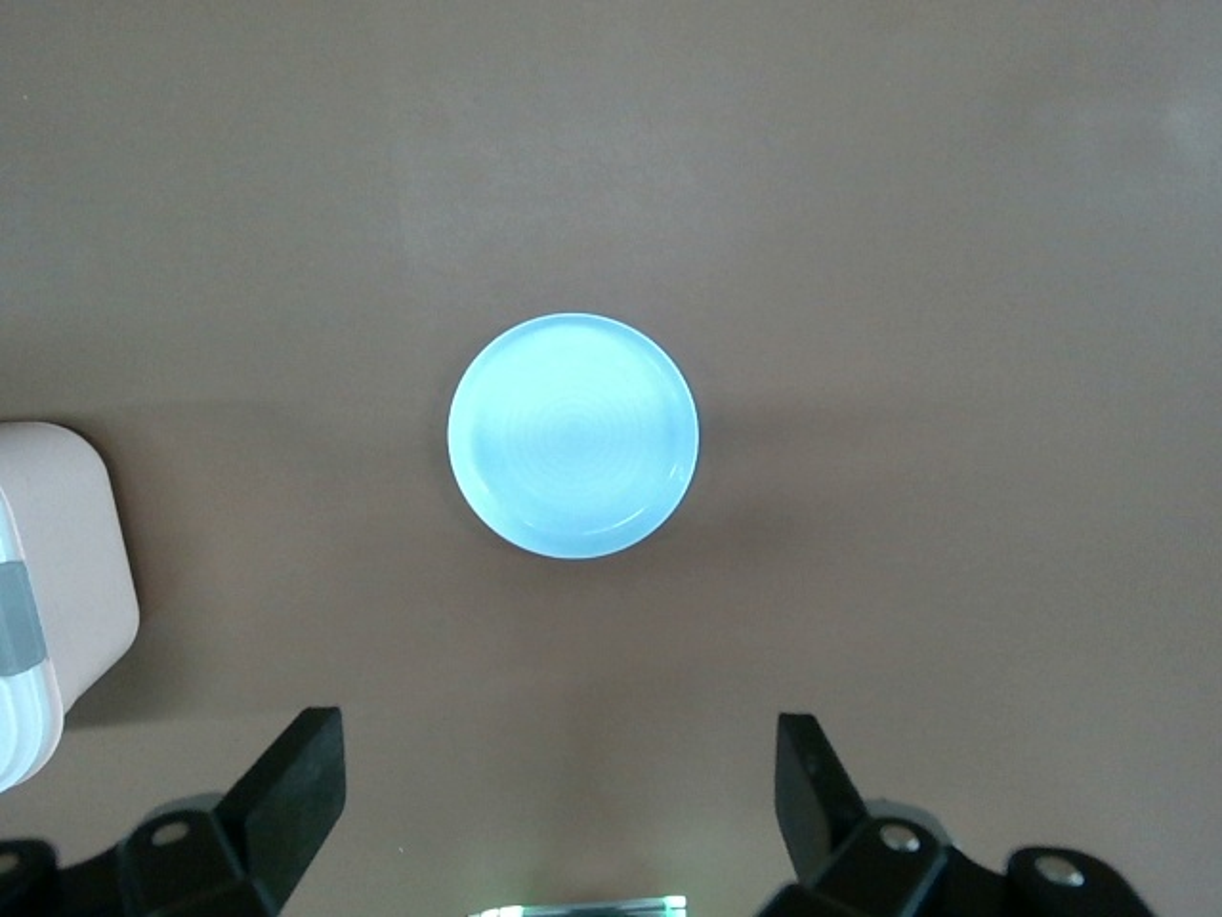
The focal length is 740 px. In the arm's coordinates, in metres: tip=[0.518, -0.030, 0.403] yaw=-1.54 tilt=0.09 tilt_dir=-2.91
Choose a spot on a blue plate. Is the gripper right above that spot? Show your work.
Blue plate: pixel (573, 438)
Spot straight below the gripper: (586, 434)
Offset right in the picture: about -0.009 m
Offset up in the picture: about -0.004 m
Picture right, in the arm's axes = (cos(yaw), sin(yaw)) = (cos(-1.54), sin(-1.54)) = (0.031, -1.000)
Picture up, in the arm's axes = (-sin(yaw), cos(yaw)) = (1.000, 0.031)
Move = offset right * picture right + offset up * picture up = -0.009 * (0.031, -1.000) + (-0.004) * (1.000, 0.031) = (-0.004, 0.009) m
New position = tip + move = (0.518, -0.030) + (-0.004, 0.009) = (0.514, -0.021) m
Length of the move = sqrt((-0.004)^2 + 0.009^2) = 0.010 m
Lined up (within 0.02 m)? 0.010 < 0.02, so yes
